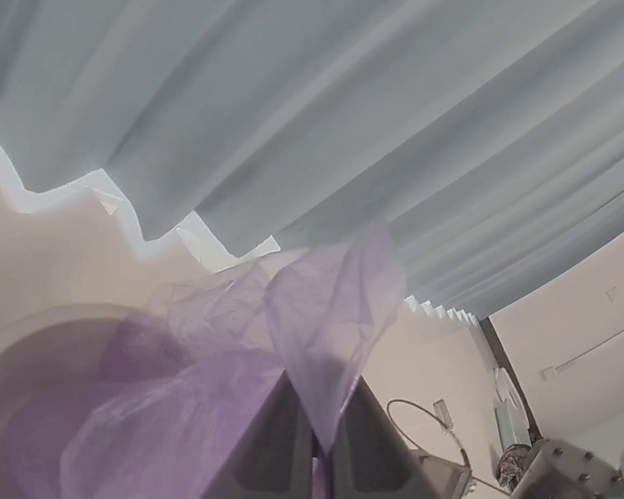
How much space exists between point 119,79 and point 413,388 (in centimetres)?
109.1

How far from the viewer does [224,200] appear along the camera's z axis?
56.0cm

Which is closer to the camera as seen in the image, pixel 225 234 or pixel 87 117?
pixel 87 117

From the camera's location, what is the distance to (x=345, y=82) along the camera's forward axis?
0.421 meters

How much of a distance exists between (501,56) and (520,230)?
0.821m

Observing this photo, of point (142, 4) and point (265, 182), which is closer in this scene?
point (142, 4)

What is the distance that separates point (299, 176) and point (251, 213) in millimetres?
114

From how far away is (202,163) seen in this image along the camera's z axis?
16.38 inches

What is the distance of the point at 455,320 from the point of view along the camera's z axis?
5.606 feet

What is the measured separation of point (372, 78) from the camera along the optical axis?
41.2 cm

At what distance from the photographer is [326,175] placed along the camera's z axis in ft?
1.638

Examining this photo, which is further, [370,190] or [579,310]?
[579,310]

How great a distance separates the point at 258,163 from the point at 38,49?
0.351 m

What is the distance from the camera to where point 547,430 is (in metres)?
1.812

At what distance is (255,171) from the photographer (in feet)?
1.705

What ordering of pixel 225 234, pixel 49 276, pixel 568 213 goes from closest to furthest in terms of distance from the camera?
pixel 49 276 < pixel 225 234 < pixel 568 213

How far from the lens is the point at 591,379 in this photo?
5.652ft

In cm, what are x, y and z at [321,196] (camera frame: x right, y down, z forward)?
(1.5, -8.6, 52.7)

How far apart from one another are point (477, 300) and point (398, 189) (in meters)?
1.296

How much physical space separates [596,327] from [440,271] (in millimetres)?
1659

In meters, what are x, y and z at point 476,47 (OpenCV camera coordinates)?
(0.229, -0.270, 0.361)

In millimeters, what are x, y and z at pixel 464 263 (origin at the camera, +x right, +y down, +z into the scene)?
(543, 61, 1106)

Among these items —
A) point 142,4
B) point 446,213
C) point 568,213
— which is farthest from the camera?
point 568,213
